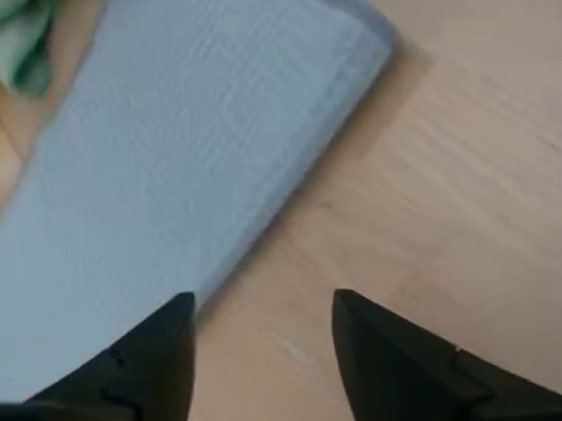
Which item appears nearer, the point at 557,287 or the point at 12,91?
the point at 557,287

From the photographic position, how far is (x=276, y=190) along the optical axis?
21.5 cm

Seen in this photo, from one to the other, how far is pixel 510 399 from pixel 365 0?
18.6cm

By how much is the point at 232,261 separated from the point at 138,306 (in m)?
0.068

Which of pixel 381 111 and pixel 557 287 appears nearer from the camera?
pixel 557 287

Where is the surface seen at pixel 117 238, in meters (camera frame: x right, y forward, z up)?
(-0.098, 0.265, -0.017)

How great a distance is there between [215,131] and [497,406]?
7.92 inches

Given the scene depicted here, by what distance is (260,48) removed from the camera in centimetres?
23.4

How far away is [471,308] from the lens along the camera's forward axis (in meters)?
0.168

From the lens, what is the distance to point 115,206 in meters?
0.270

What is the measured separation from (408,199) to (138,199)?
15.2cm

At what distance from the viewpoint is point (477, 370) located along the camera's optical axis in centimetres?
7.0

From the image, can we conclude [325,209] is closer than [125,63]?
Yes

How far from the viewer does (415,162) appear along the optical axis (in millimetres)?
186

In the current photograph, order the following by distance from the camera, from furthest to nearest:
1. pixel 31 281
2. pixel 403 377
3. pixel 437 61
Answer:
pixel 31 281, pixel 437 61, pixel 403 377

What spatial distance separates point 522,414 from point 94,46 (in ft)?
1.073

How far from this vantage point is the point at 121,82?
286 millimetres

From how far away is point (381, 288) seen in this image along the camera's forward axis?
0.184 m

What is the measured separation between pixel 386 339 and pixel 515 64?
135 mm

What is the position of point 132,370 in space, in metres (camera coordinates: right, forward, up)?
(-0.022, 0.064, -0.023)

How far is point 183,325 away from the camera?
84 mm

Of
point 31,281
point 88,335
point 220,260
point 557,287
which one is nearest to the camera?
point 557,287

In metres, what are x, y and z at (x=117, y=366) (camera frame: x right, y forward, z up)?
(-0.024, 0.065, -0.023)
